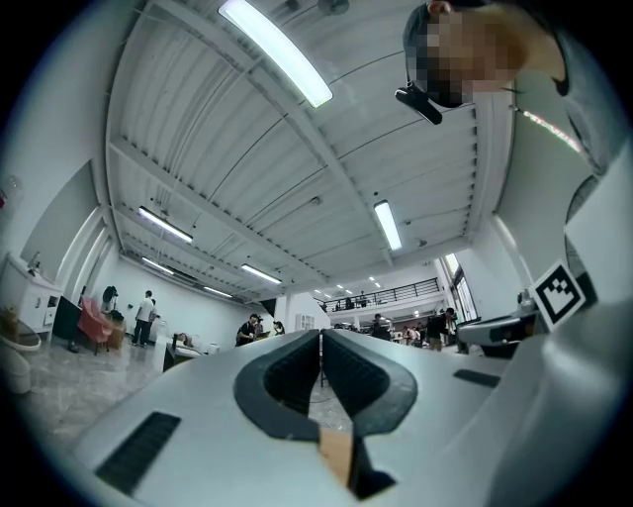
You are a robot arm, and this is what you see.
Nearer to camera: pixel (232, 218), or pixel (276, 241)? pixel (232, 218)
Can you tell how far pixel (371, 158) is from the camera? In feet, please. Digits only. 5.0
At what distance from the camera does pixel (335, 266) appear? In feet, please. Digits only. 12.6
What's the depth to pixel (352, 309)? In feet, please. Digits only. 21.3
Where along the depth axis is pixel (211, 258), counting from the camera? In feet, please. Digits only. 11.4
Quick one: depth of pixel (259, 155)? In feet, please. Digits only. 4.9
